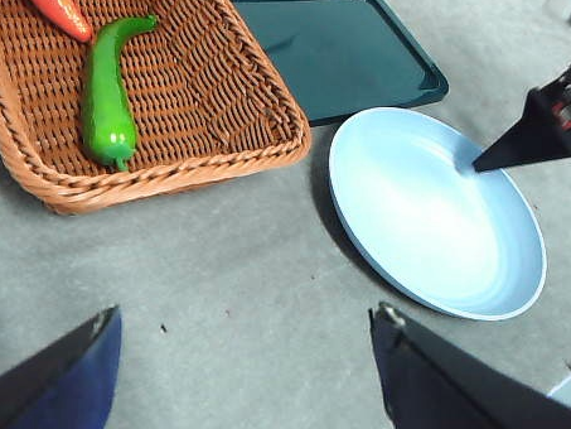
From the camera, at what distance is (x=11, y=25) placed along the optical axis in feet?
1.286

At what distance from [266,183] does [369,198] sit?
0.294ft

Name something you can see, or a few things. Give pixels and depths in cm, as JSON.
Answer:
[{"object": "pepper", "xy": [107, 95], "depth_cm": 35.8}, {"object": "blue plate", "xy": [439, 220], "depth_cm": 48.6}, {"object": "woven basket", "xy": [25, 145], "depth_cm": 28.5}, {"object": "tray", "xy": [334, 44], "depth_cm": 56.5}]

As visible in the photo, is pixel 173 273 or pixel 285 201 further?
pixel 285 201

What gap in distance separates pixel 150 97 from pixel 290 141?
0.385ft

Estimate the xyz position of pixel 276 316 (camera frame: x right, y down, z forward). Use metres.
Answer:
(-0.006, 0.065, 0.370)

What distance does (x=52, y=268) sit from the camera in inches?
12.70

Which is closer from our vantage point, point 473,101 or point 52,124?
point 52,124

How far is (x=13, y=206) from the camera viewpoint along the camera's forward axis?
1.091 feet

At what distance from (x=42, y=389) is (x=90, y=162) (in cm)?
28.9

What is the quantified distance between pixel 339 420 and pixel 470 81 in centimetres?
43.2

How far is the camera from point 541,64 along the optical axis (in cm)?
73.3

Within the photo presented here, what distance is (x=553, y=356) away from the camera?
1.497 feet

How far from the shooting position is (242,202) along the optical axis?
1.344ft

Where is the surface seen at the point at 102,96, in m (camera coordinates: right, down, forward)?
(-0.116, -0.075, 0.356)

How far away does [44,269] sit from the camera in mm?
321

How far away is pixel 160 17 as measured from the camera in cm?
45.8

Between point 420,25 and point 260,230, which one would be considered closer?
point 260,230
